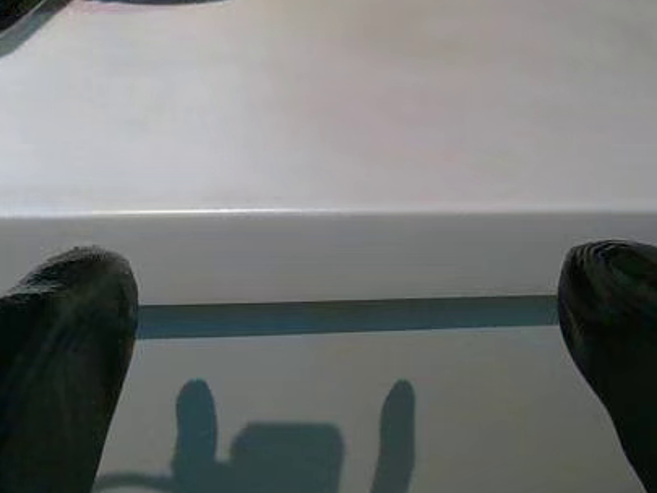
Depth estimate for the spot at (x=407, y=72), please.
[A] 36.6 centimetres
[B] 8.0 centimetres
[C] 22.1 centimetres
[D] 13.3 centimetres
C
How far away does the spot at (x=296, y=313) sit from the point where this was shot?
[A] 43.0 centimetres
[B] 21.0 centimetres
B
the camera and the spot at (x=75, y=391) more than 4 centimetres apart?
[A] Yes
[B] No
A
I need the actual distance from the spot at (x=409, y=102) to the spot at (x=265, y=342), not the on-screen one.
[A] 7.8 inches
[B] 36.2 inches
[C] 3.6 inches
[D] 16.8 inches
C
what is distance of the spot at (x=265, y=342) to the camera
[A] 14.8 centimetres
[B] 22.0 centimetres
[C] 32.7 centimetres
B
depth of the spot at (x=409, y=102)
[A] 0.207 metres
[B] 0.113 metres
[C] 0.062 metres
A
